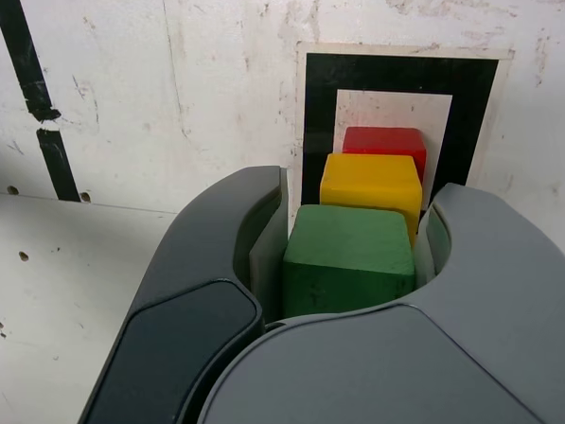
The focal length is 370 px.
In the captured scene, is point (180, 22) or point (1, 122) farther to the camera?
point (1, 122)

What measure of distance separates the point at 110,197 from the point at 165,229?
0.153 ft

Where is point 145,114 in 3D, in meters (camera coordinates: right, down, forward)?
(-0.087, -0.062, 0.233)

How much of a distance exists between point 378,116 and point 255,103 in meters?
0.071

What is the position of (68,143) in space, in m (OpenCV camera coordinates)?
(-0.150, -0.048, 0.256)

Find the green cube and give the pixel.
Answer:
[350,257]

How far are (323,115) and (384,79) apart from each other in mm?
38

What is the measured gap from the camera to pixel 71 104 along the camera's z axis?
0.788 ft

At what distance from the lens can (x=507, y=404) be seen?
0.051 m

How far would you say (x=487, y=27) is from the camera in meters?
0.177

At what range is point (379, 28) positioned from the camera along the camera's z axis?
18.6 cm

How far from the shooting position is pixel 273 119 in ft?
0.720

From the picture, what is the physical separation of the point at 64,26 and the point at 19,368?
395mm

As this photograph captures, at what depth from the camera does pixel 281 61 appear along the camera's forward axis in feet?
0.665

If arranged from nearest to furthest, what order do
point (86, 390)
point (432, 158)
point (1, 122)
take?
point (432, 158), point (1, 122), point (86, 390)

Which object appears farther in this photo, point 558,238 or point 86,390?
point 86,390

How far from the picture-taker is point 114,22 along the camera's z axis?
0.686ft

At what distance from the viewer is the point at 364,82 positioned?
0.655 feet
